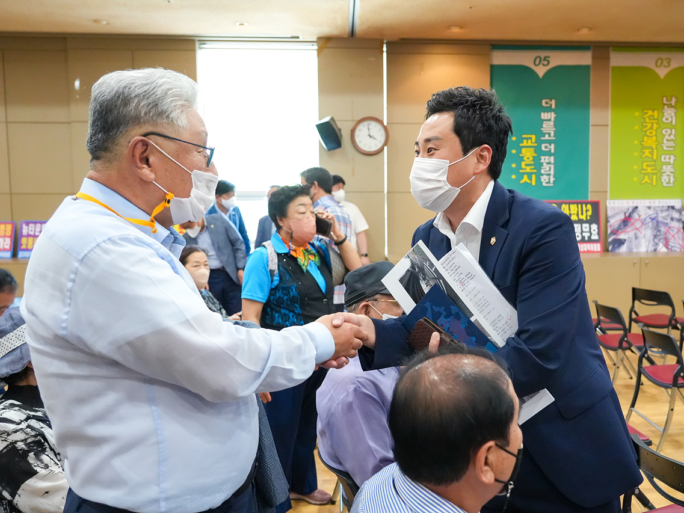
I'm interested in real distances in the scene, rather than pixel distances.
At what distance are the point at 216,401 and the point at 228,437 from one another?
0.37ft

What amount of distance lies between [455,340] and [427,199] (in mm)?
417

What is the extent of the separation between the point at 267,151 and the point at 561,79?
3.73 meters

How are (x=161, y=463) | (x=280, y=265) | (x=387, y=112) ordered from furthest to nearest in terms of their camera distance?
(x=387, y=112) > (x=280, y=265) > (x=161, y=463)

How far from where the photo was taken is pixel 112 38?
19.9 ft

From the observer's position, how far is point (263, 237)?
4691 mm

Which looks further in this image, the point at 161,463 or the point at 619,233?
the point at 619,233

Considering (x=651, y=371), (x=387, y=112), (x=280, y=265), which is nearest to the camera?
(x=280, y=265)

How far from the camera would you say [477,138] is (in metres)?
1.30

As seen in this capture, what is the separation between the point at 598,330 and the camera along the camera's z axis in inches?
189

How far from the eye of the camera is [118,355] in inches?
33.6

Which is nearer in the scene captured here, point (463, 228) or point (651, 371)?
point (463, 228)

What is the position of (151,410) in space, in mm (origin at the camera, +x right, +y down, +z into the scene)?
(-326, 264, 905)

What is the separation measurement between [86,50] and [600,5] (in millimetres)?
5535

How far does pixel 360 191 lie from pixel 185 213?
17.0 ft

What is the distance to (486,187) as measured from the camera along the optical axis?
132 cm

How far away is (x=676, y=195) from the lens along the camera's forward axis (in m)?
6.75

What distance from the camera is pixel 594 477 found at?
1.16m

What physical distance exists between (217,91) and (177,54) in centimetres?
59

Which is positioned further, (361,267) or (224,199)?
(224,199)

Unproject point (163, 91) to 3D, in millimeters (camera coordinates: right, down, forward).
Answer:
(-335, -310, 994)

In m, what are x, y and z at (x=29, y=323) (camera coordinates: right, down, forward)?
(-0.55, 0.12, 0.93)

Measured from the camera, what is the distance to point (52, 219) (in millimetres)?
932
